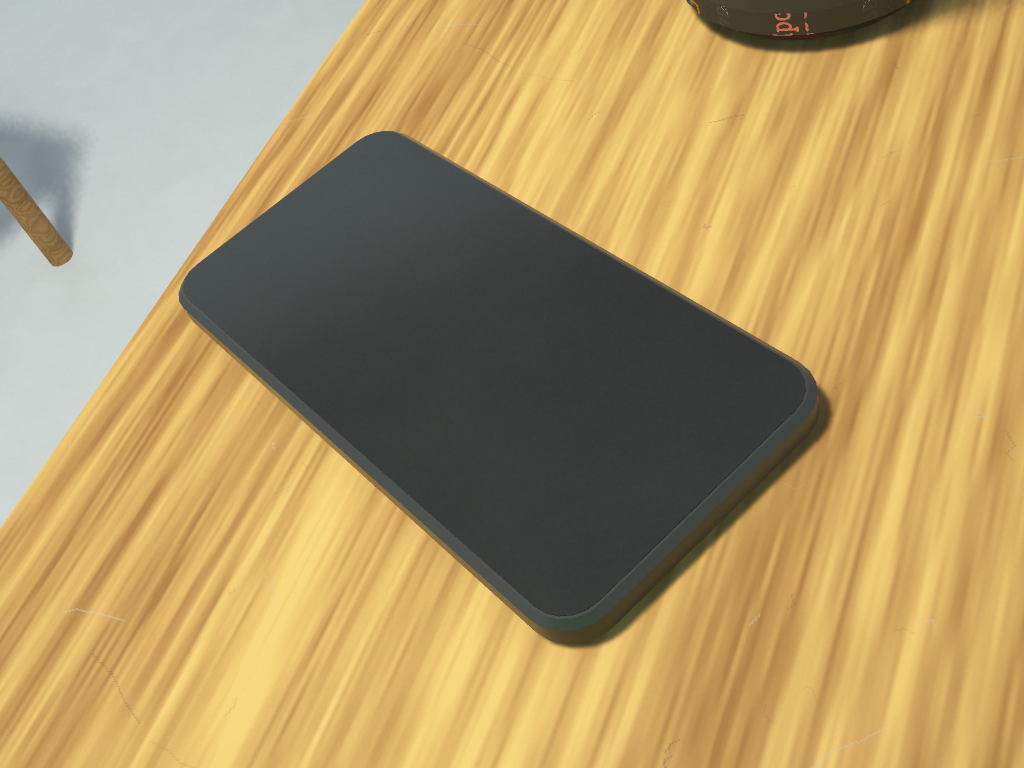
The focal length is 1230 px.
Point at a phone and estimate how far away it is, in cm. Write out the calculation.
Pixel: (502, 378)
Opposite edges: (377, 487), (596, 245)
Size in the image = √((596 − 377)² + (487 − 245)²) = 326 px
Physical size ≈ 7.1 cm
Distance = focal length × physical size ÷ size in the image = 1230 × 7.1 ÷ 326 = 26.8 cm
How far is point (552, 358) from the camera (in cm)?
25.0
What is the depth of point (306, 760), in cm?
21.7
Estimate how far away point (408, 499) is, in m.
0.238
